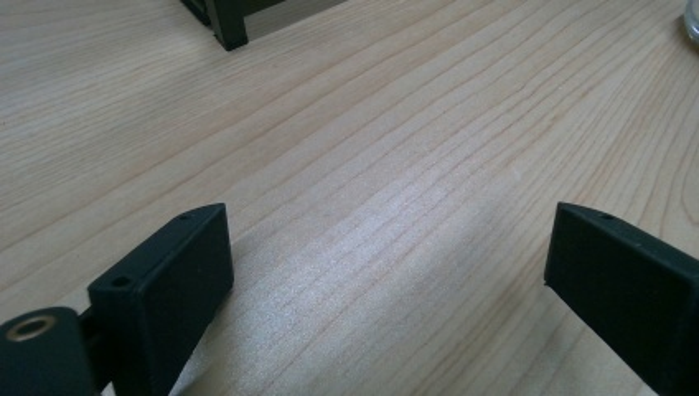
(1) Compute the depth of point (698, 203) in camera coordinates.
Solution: 130 mm
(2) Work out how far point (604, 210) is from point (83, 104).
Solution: 192 mm
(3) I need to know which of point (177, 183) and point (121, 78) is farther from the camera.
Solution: point (121, 78)
